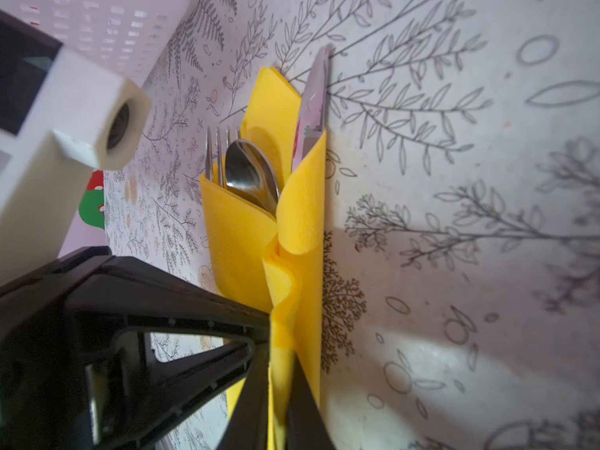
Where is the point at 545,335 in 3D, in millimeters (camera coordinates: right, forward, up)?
(55, 67, -23)

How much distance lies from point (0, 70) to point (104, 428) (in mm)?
113

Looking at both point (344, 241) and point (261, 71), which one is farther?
point (261, 71)

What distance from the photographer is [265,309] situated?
0.13m

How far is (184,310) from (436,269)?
86 millimetres

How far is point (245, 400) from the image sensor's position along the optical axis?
71 millimetres

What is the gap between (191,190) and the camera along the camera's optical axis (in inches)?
7.87

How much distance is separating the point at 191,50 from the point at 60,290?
17.8 centimetres

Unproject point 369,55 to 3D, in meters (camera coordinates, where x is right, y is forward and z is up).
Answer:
(0.023, 0.091, 0.054)

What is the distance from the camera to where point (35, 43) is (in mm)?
70

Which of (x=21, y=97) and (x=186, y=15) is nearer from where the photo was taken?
(x=21, y=97)

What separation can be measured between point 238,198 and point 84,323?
74mm

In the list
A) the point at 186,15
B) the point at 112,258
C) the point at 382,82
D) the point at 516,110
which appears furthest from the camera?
the point at 186,15

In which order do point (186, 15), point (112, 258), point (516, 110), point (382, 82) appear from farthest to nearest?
point (186, 15) → point (112, 258) → point (382, 82) → point (516, 110)

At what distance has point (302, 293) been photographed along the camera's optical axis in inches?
3.80

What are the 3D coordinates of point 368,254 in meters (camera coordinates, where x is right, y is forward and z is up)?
(0.024, 0.097, -0.009)

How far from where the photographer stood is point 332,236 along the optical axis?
107mm

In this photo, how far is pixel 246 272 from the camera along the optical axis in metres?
0.13

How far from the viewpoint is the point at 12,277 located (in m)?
0.08

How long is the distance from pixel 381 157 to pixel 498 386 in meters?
0.07

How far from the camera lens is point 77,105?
0.248 feet

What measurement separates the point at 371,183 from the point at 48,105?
10.5cm
